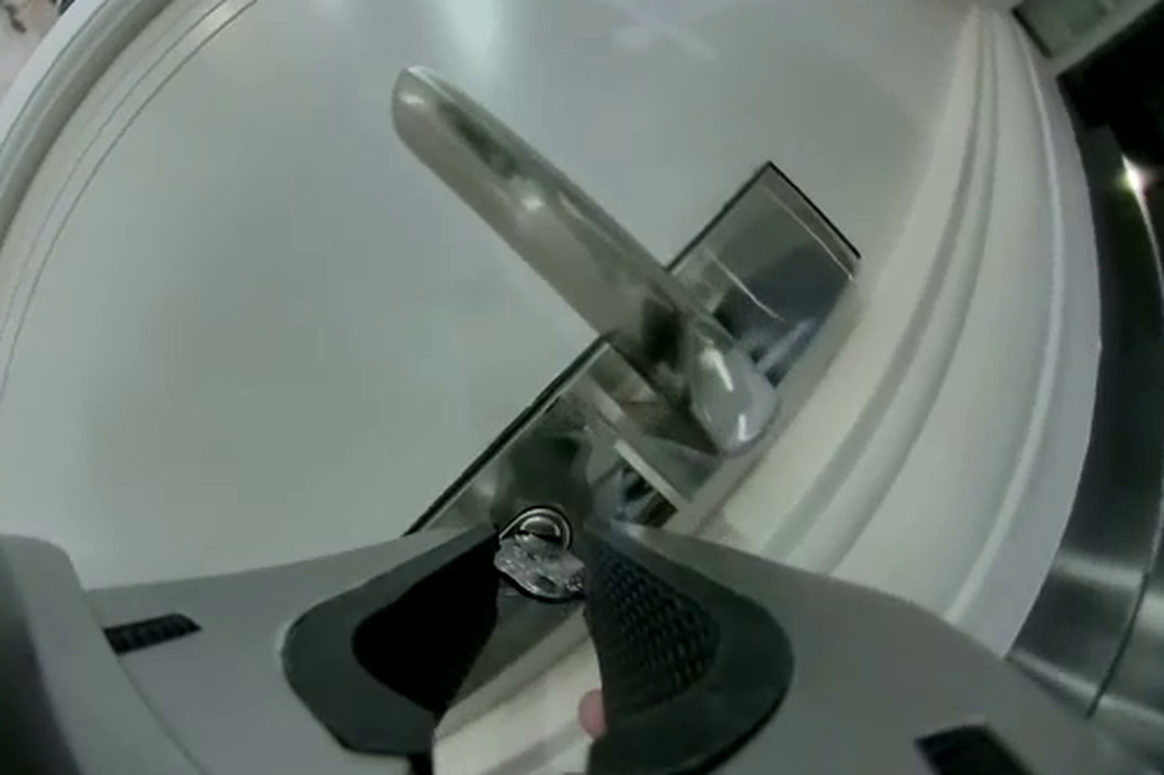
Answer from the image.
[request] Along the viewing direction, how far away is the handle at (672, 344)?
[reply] Looks like 7 centimetres.
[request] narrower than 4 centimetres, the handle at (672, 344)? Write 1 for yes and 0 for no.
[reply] 1
